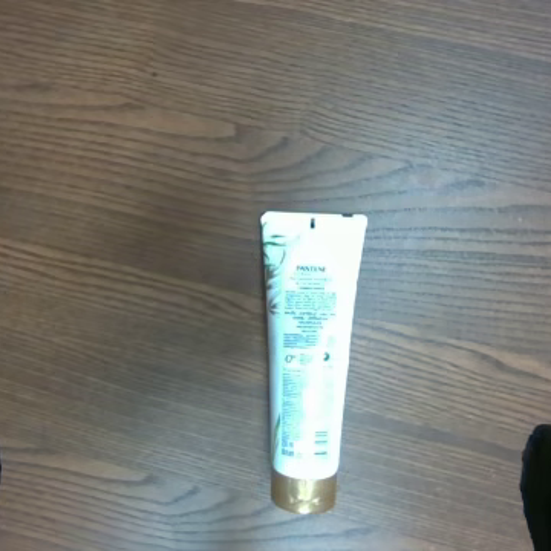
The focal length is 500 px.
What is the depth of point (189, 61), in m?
0.371
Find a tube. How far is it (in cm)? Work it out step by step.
Position in the image: (309, 242)
Opposite edges: (302, 513), (314, 215)
Size in the image = sqrt((314 - 302)^2 + (513 - 215)^2) = 298 px
Real size: about 21.6 cm
Depth = focal length * real size / size in the image = 500 * 21.6 / 298 = 36.2 cm
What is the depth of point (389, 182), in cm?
37.0
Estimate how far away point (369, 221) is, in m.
0.373
